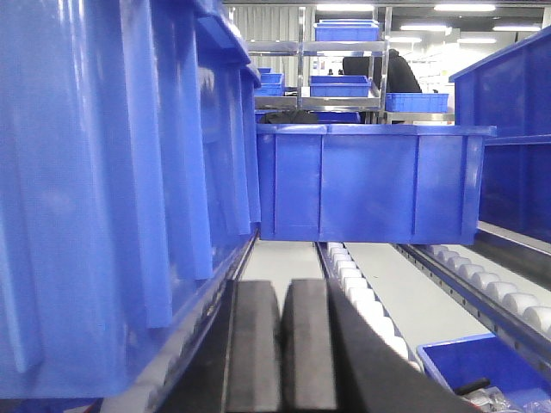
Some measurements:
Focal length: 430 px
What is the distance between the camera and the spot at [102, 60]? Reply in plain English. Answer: Somewhere near 17.6 centimetres.
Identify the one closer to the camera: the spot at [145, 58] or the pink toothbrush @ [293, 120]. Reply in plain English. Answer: I can't answer that: there isn't a pink toothbrush in the photo.
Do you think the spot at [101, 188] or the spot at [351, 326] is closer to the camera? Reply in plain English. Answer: Going with the spot at [351, 326].
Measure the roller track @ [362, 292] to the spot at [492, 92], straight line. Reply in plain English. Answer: roughly 54.2 centimetres
